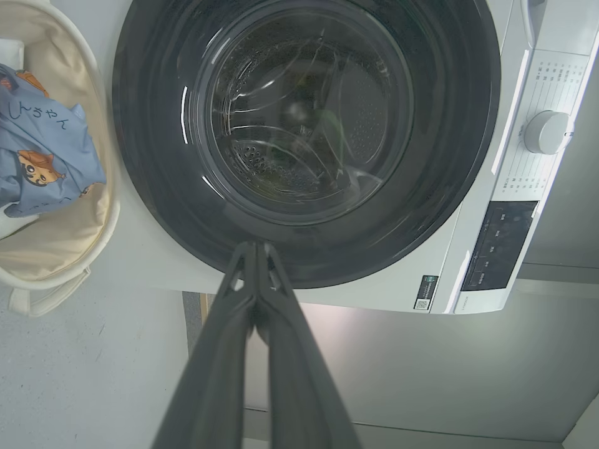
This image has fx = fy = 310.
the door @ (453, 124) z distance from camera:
0.407m
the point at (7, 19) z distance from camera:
0.273m
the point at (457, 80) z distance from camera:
0.389m
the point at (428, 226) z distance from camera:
0.446m
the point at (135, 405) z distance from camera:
0.981m
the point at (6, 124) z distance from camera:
0.260m
